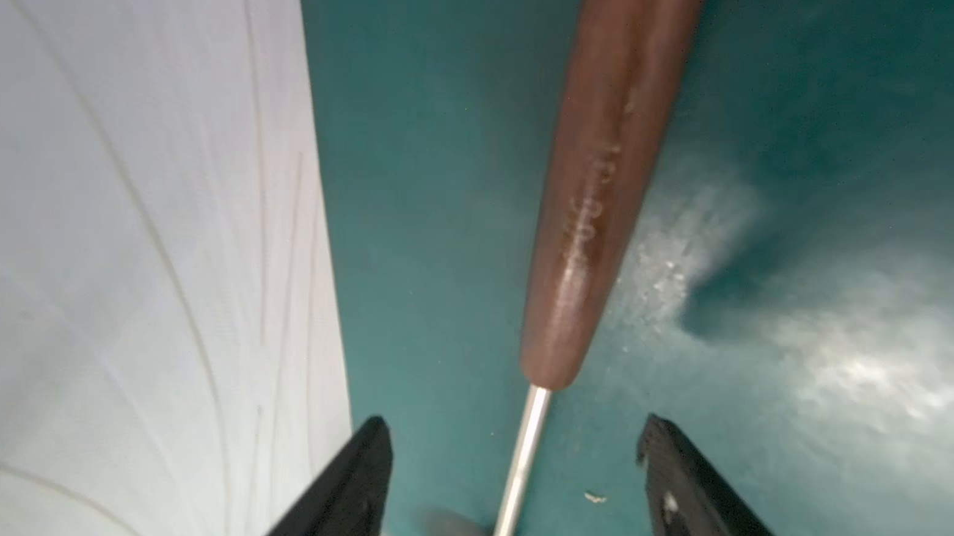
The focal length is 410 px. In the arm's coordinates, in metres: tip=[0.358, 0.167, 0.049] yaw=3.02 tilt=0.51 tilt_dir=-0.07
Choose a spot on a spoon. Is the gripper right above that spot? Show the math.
Spoon: at (609, 174)
Where the gripper would land: (551, 382)
Error right in the picture ≈ 0.009 m
Error up in the picture ≈ 0.058 m
Picture right, in the arm's axes = (cos(yaw), sin(yaw)) = (cos(3.02), sin(3.02)) = (-0.993, 0.121)
Picture up, in the arm's axes = (-sin(yaw), cos(yaw)) = (-0.121, -0.993)
Move = error right × picture right + error up × picture up = 0.009 × (-0.993, 0.121) + 0.058 × (-0.121, -0.993) = (-0.016, -0.057) m
New position = tip + move = (0.358, 0.167) + (-0.016, -0.057) = (0.342, 0.110) m
Distance to move = √((-0.016)² + (-0.057)²) = 0.059 m
Lined up (within 0.02 m)? 0.059 ≥ 0.02, so no
